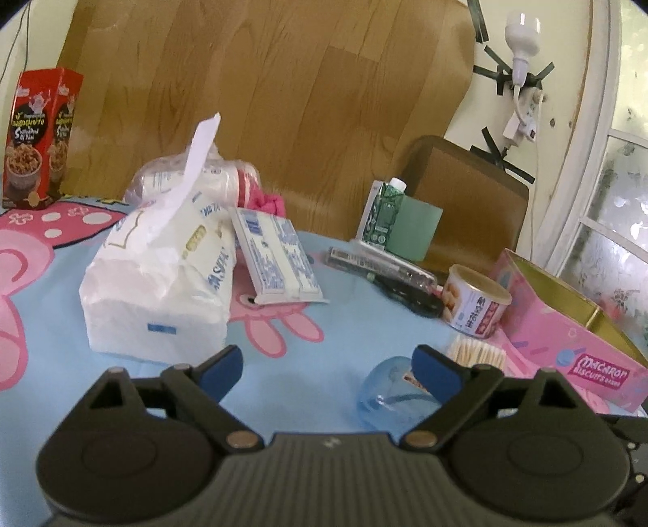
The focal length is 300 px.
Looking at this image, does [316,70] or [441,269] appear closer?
[316,70]

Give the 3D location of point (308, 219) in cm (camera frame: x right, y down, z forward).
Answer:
(-4.0, -10.5, 52.0)

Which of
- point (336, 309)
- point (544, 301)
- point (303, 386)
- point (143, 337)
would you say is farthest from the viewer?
point (544, 301)

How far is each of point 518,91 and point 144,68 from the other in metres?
0.654

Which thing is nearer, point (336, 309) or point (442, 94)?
point (336, 309)

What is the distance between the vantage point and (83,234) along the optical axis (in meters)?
0.239

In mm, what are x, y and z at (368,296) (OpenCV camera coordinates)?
(40, 18, 325)

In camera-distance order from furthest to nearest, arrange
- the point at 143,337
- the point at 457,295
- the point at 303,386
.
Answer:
the point at 457,295 > the point at 303,386 > the point at 143,337

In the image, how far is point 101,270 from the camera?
0.120 metres

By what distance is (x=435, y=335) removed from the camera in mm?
293

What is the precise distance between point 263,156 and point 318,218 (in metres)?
0.146

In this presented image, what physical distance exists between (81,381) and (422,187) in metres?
0.556

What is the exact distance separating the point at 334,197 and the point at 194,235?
38.3cm

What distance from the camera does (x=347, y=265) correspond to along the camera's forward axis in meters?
0.372

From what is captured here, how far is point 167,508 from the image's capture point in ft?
0.119

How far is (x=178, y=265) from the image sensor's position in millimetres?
138

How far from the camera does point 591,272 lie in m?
0.554

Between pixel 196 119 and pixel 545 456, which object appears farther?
pixel 196 119

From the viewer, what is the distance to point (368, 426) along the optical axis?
6.19 inches

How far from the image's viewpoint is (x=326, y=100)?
0.429m

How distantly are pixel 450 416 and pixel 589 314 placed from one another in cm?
69.8

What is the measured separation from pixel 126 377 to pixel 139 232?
85 millimetres

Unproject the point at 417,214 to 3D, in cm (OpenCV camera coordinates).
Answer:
(14.5, -11.0, 48.6)
